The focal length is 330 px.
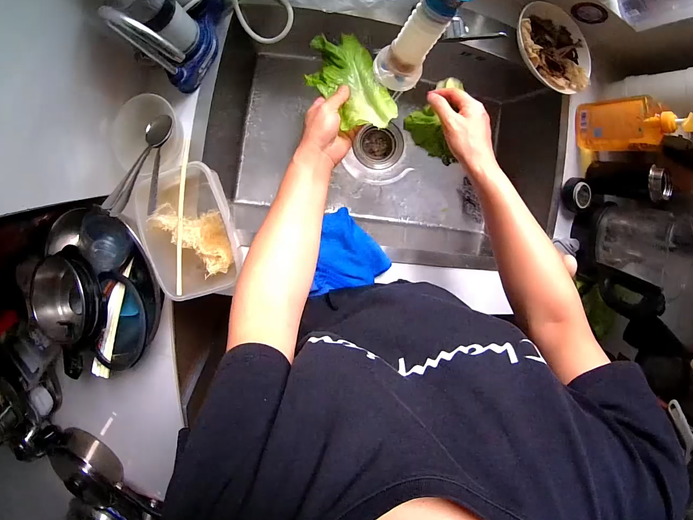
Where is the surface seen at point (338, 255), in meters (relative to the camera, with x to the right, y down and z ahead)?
(-0.011, -0.007, 0.468)

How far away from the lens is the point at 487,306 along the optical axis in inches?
19.49

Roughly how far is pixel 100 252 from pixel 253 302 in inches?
11.52

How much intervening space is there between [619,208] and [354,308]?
57.7cm

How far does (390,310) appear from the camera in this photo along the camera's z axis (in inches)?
13.78

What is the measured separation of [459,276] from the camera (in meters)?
0.523

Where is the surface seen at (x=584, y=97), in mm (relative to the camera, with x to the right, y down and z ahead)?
(491, -319, 486)

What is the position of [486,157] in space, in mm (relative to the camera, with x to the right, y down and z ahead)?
(159, -114, 339)

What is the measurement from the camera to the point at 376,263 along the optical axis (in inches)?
19.27

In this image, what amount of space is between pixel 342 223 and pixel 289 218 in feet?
0.422

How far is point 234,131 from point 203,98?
0.182 m

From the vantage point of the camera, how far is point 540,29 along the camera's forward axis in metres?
0.402

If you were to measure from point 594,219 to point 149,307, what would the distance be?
759 millimetres

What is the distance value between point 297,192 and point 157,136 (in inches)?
9.57

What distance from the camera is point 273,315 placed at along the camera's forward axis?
12.29 inches

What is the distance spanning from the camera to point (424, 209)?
27.74 inches

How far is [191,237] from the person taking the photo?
0.392 meters

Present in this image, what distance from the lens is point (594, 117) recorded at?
43.1 centimetres
